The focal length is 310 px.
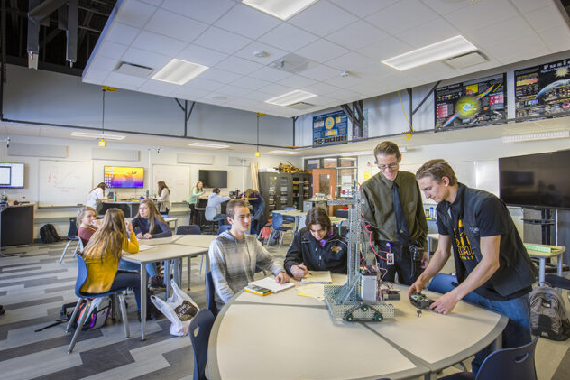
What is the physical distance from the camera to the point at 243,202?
2.53 metres

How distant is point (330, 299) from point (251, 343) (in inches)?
20.5

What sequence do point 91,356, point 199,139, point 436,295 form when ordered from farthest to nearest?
point 199,139, point 91,356, point 436,295

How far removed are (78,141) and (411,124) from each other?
8.20 meters

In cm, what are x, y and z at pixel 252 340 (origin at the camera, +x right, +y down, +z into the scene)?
(-14, 64, 134)

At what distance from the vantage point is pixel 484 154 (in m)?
6.66

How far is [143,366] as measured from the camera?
2.54 m

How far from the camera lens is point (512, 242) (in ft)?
5.11

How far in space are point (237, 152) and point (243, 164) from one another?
0.47 meters

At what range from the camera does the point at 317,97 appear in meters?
5.90

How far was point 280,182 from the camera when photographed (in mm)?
11121

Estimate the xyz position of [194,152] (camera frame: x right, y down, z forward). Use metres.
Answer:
(-2.86, -1.21, 9.85)

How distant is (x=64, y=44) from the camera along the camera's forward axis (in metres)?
7.31

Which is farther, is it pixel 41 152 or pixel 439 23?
pixel 41 152

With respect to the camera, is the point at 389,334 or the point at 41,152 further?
the point at 41,152

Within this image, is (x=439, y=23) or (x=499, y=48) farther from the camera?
(x=499, y=48)

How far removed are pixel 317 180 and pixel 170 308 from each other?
341 inches

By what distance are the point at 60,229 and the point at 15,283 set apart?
383cm

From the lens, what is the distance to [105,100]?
7.12m

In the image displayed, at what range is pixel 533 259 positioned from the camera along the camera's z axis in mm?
3810

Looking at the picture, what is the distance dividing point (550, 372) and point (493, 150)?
5.33m

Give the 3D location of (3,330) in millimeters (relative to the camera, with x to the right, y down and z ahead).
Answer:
(-2749, 1368, 3147)

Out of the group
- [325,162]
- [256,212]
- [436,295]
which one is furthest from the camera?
[325,162]
